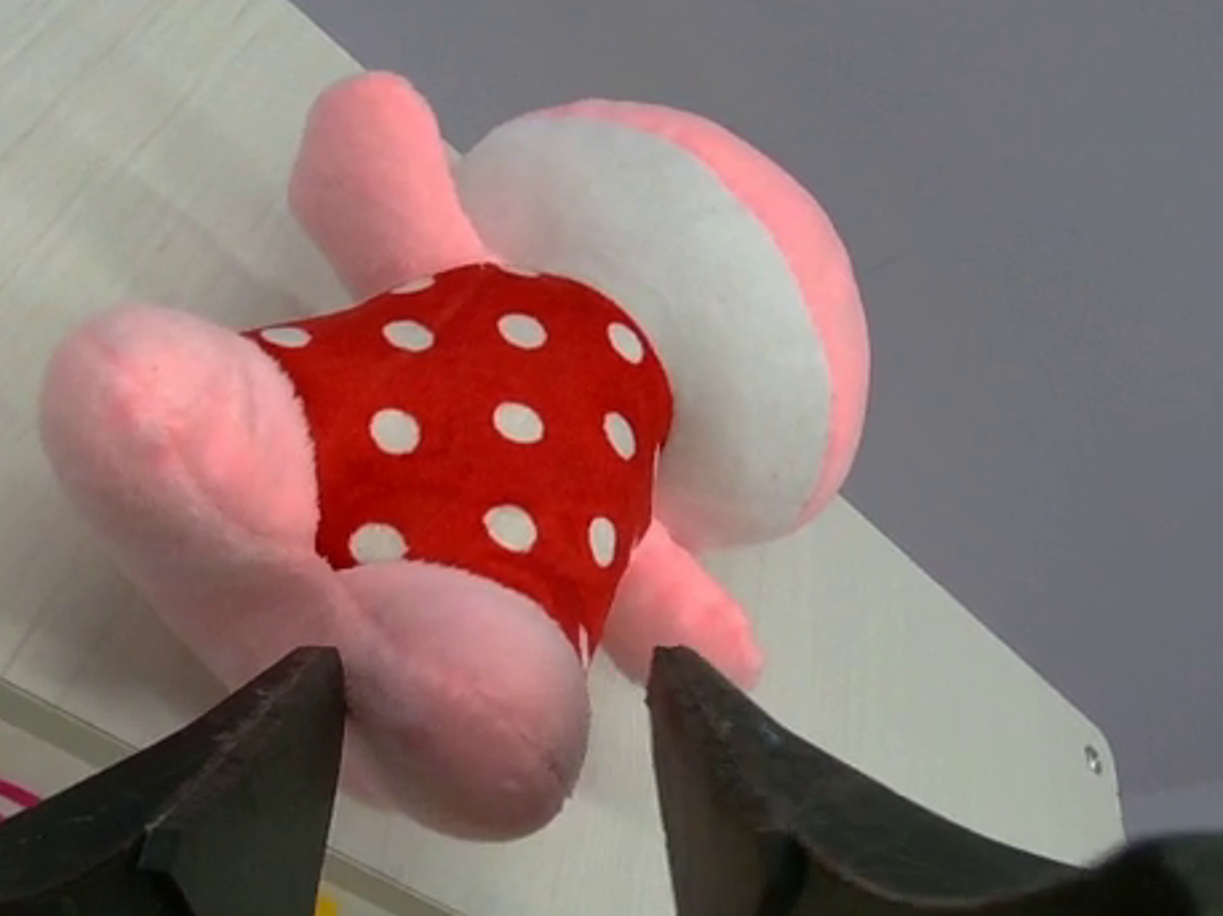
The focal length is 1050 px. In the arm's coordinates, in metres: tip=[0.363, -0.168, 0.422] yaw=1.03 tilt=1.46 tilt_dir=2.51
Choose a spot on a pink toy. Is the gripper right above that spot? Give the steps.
Pink toy: pixel (591, 377)
Spot straight below the gripper: (495, 668)
Offset right in the picture ~ 0.012 m
Offset up in the picture ~ 0.055 m
Picture right, in the arm's axes = (cos(yaw), sin(yaw)) = (cos(1.03), sin(1.03)) = (0.515, 0.857)
Picture up, in the arm's axes = (-sin(yaw), cos(yaw)) = (-0.857, 0.515)
Move = offset right * picture right + offset up * picture up = 0.012 * (0.515, 0.857) + 0.055 * (-0.857, 0.515) = (-0.041, 0.039) m
Target = tip + move = (0.363, -0.168) + (-0.041, 0.039) = (0.322, -0.129) m
Distance to move = sqrt((-0.041)**2 + 0.039**2) = 0.057 m
Lined up (within 0.02 m)? 0.057 >= 0.02, so no
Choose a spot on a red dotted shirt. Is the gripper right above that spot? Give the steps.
Red dotted shirt: pixel (484, 404)
Spot straight below the gripper: (495, 668)
Offset right in the picture ~ -0.005 m
Offset up in the picture ~ 0.044 m
Picture right, in the arm's axes = (cos(yaw), sin(yaw)) = (cos(1.03), sin(1.03)) = (0.515, 0.857)
Picture up, in the arm's axes = (-sin(yaw), cos(yaw)) = (-0.857, 0.515)
Move = offset right * picture right + offset up * picture up = -0.005 * (0.515, 0.857) + 0.044 * (-0.857, 0.515) = (-0.040, 0.018) m
Target = tip + move = (0.363, -0.168) + (-0.040, 0.018) = (0.323, -0.150) m
Distance to move = sqrt((-0.040)**2 + 0.018**2) = 0.044 m
Lined up (within 0.02 m)? 0.044 >= 0.02, so no
